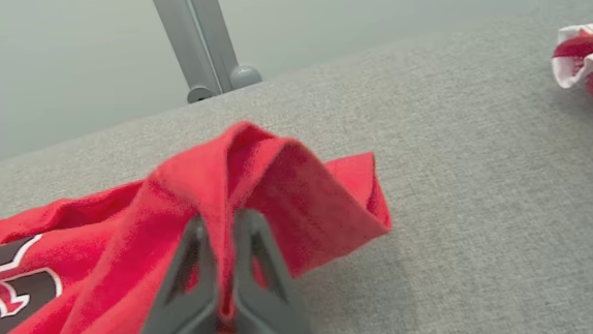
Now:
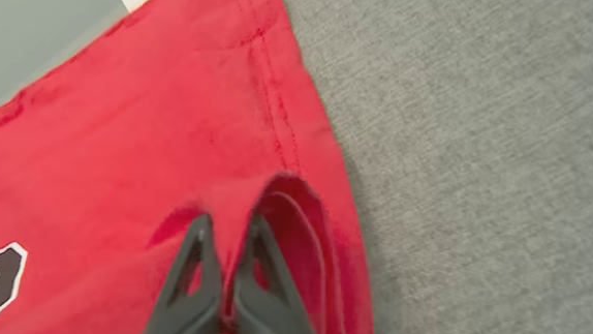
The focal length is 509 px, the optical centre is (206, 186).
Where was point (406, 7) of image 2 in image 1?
[495, 303]
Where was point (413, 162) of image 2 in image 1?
out of view
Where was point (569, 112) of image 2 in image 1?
out of view
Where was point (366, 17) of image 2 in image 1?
[452, 293]
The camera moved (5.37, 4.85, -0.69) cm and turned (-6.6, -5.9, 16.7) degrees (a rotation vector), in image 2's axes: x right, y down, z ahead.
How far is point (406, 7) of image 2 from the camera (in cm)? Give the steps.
Match in image 1: (495, 303)
Lens distortion: small
Corrected for the turn = (495, 303) rotated by (6.6, 5.9, -16.7) degrees = (579, 149)
Shift in x = 579 − 406 = 173 px
Pixels from centre = 579 − 206 = 373 px
Depth = (focal length × move right − pixels from centre × move ahead) ÷ shift = (509 × 5.37 − 373 × (-0.69)) ÷ 173 = (2733.33 − (-257.37)) ÷ 173 = 2990.7 ÷ 173 = 17.3 cm
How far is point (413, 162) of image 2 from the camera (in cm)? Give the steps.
Match in image 1: out of view, so can't triangulate
Depth ≈ 13.8 cm
